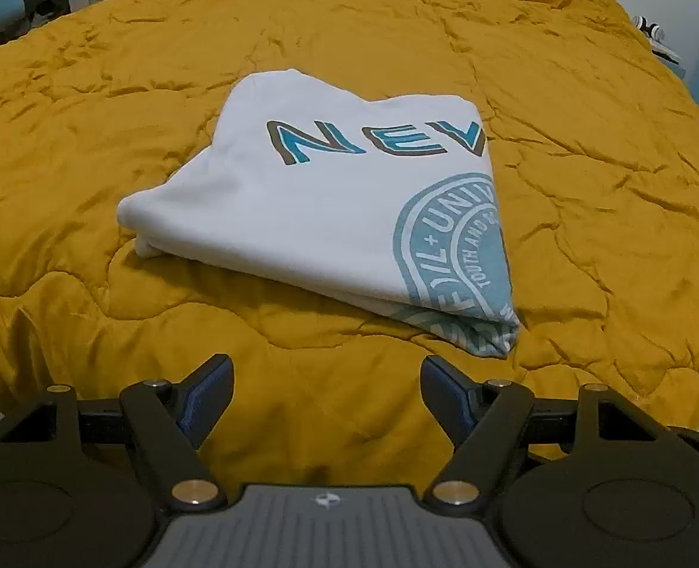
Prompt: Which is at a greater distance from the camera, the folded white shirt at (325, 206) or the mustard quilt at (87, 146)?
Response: mustard quilt

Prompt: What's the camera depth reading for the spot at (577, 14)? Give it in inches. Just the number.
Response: 42.1

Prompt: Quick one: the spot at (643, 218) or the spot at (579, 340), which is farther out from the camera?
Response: spot at (643, 218)

